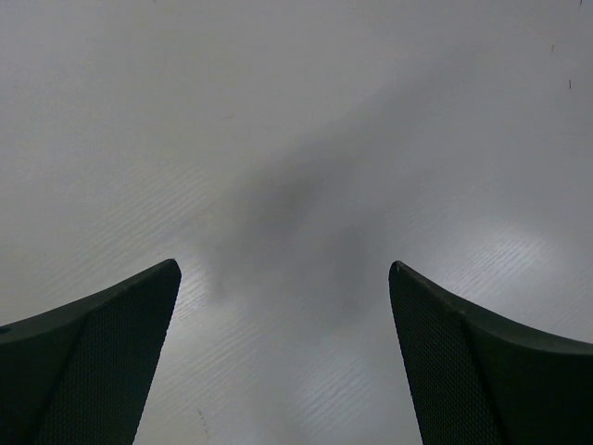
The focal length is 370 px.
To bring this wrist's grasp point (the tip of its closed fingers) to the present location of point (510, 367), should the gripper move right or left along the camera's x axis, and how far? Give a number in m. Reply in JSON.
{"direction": "right", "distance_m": 0.044}

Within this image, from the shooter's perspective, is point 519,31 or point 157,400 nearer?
point 157,400

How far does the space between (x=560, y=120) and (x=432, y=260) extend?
0.178 m

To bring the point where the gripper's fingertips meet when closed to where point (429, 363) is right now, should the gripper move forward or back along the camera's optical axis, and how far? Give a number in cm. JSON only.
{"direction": "back", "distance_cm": 4.7}

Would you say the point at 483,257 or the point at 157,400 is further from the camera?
the point at 483,257

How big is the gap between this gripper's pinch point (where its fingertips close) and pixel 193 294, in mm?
157

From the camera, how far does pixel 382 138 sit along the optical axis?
0.305 m

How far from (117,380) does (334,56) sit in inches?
11.30

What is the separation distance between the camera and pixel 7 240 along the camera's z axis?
10.56 inches

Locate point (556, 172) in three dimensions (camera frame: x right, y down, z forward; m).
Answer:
(0.233, -0.048, 0.323)

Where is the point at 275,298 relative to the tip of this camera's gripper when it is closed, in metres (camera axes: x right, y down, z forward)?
(-0.011, 0.041, 0.140)

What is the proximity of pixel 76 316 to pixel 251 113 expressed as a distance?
0.235 meters

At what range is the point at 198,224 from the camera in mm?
285

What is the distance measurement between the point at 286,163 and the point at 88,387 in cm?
23.1

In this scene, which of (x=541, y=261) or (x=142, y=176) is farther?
(x=541, y=261)

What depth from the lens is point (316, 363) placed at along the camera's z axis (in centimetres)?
29.2

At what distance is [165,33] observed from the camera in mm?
288

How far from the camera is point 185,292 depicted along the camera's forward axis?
0.924 feet

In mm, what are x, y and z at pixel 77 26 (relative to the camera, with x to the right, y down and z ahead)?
(-170, -155, 280)

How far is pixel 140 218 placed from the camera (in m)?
0.280

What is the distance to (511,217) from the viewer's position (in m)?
0.317

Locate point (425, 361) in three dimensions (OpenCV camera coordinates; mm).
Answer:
(38, 39, 105)

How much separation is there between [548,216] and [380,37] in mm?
217

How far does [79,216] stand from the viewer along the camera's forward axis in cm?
27.5

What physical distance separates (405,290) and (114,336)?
0.091 metres
